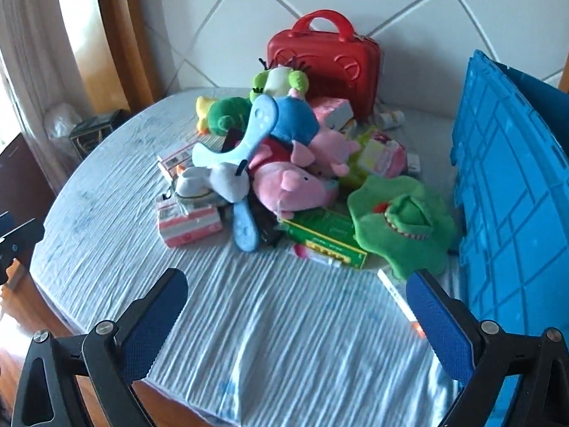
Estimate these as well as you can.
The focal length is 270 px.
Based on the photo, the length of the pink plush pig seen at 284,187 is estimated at 112 mm.
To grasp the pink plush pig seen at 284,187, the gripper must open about 80 mm.
